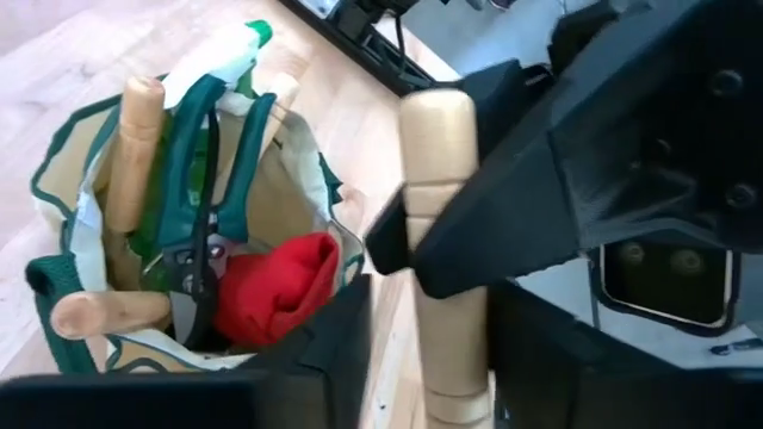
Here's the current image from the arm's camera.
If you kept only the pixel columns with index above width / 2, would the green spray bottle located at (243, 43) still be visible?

No

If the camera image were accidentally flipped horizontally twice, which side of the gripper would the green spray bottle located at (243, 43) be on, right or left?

Left

